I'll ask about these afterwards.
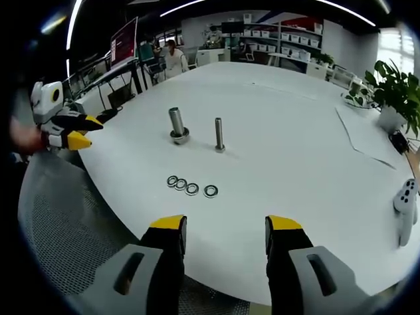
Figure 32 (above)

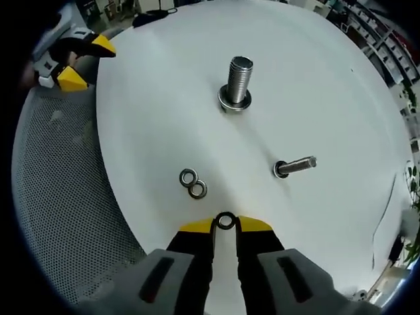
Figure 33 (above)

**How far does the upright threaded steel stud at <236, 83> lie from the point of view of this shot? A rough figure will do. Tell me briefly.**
Maybe 11 cm.

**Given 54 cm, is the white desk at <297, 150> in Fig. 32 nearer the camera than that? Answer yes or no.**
Yes.

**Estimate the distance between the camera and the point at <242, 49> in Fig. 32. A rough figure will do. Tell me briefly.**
348 cm or so.

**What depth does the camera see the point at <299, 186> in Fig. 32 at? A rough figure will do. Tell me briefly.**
Maybe 17 cm.

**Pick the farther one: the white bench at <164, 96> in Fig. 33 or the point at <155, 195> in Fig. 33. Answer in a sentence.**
The white bench at <164, 96> in Fig. 33 is farther.

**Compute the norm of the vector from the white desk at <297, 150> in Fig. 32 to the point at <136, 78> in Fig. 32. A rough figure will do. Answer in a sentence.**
They're about 96 cm apart.

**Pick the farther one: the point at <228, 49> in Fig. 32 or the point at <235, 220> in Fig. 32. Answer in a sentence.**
The point at <228, 49> in Fig. 32 is deeper.

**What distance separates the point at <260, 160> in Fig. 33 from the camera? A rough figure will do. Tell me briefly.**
About 14 cm from the camera.

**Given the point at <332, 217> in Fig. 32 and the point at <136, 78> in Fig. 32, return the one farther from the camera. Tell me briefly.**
Looks like the point at <136, 78> in Fig. 32.

